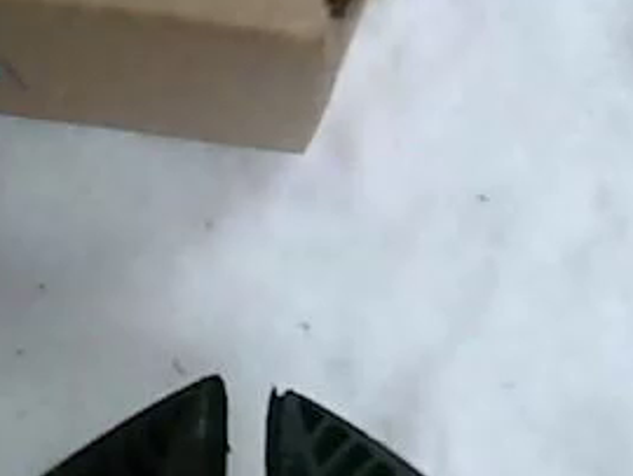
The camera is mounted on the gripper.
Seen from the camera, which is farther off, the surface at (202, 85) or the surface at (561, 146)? the surface at (561, 146)
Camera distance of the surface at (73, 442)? 15.9 cm
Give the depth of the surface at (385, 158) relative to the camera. 16.7 cm
